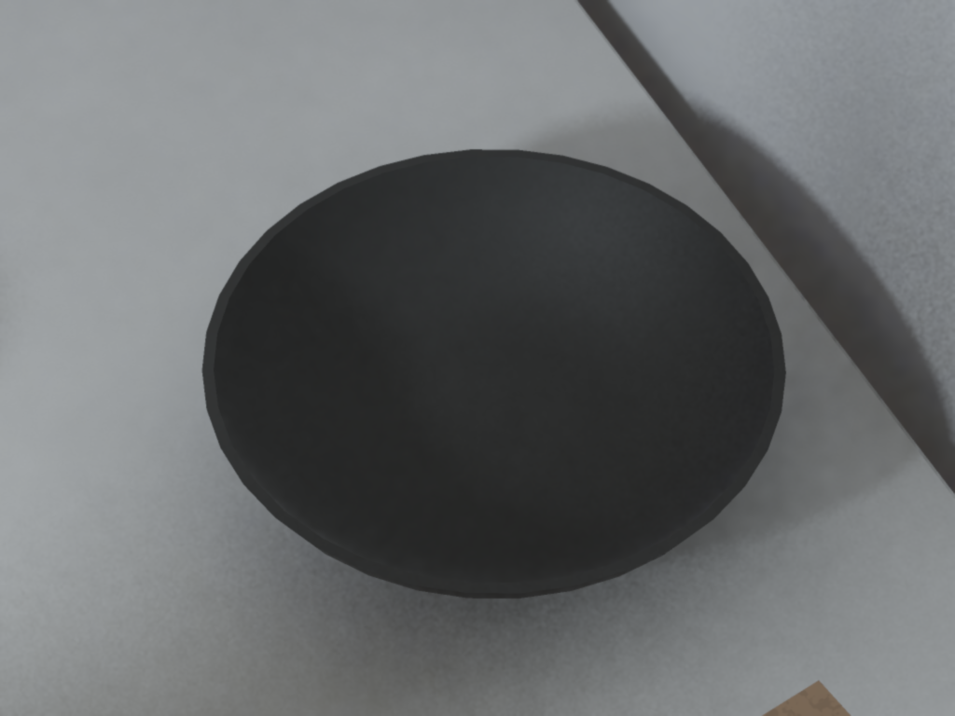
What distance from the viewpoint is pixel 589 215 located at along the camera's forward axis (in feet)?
2.007

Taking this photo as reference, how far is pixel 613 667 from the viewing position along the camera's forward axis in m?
0.544

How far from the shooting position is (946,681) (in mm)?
542

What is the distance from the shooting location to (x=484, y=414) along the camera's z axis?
1.943ft

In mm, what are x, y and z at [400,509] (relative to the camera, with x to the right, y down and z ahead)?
(-20, 40, 571)

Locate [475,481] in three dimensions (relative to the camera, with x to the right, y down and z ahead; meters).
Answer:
(-0.001, 0.033, 0.577)

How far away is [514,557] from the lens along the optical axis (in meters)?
0.559

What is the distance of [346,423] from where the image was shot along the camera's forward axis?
590 mm

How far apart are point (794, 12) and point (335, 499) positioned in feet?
0.609

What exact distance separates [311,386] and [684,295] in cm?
10.5

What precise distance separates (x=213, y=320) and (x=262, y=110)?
0.124 metres

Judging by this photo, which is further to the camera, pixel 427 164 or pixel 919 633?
pixel 427 164

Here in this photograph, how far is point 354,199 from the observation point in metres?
0.605

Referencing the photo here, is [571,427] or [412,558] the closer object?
[412,558]

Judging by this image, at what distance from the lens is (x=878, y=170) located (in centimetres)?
58.8

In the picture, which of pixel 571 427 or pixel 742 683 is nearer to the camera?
pixel 742 683

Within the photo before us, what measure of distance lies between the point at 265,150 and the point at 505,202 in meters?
0.090
